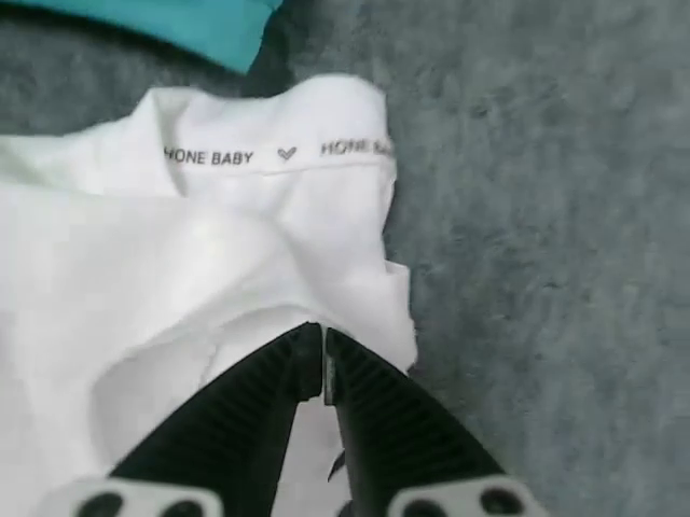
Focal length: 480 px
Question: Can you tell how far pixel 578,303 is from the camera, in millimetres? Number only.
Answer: 207

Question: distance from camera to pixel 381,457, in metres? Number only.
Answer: 0.086

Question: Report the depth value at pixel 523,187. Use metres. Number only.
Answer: 0.191

